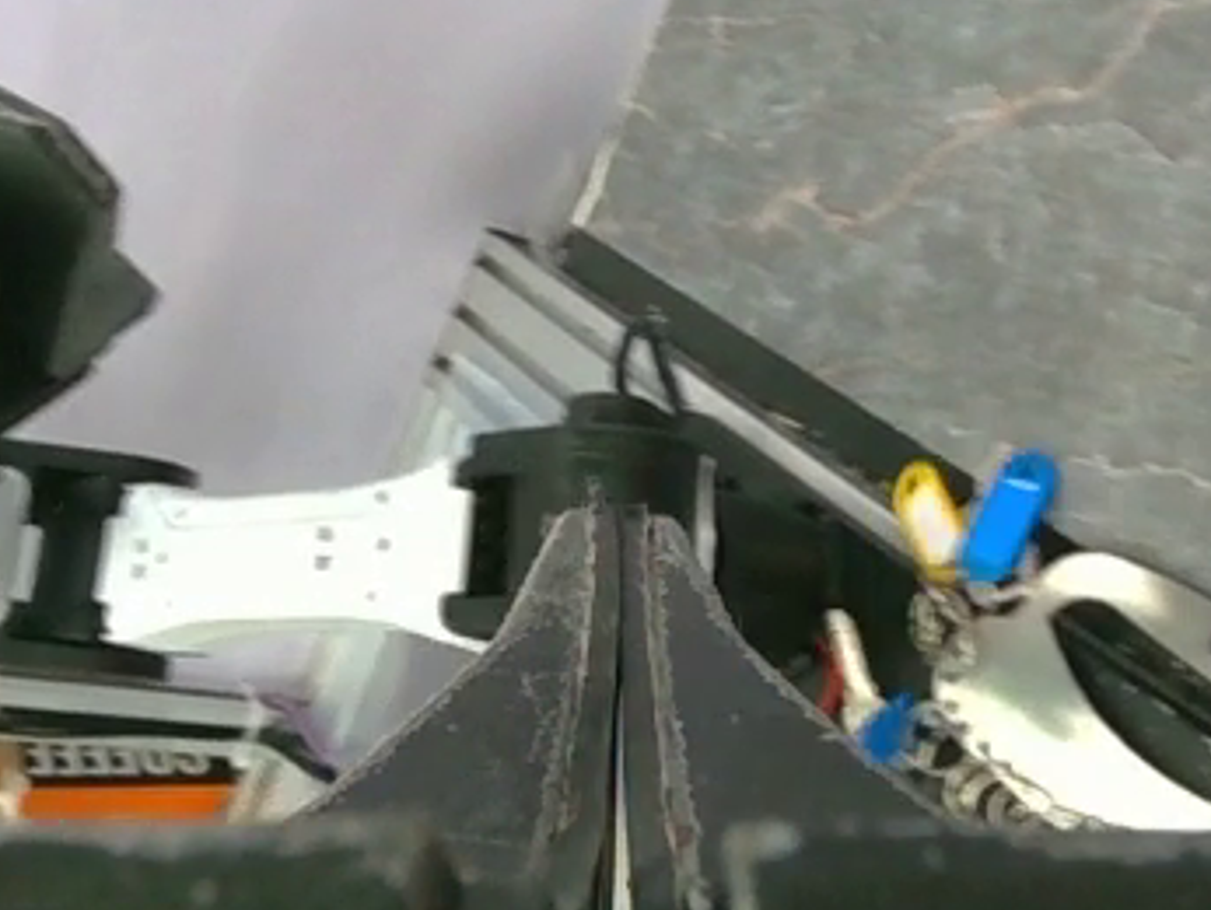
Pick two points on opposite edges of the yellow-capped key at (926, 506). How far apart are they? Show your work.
Real span ≈ 4.3 cm
Endpoints: (910, 465), (954, 576)
Span in pixels = √((954 - 910)² + (576 - 465)²) = 119 px
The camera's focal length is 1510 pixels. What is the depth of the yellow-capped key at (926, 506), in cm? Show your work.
Distance = focal length · real span / span in pixels = 1510 · 4.3 / 119 = 54.6 cm
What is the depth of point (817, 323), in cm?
60.2
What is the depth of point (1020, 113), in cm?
54.3
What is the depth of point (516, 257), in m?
0.783
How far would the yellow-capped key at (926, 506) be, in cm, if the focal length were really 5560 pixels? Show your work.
Distance = focal length · real span / span in pixels = 5560 · 4.3 / 119 = 200.9 cm
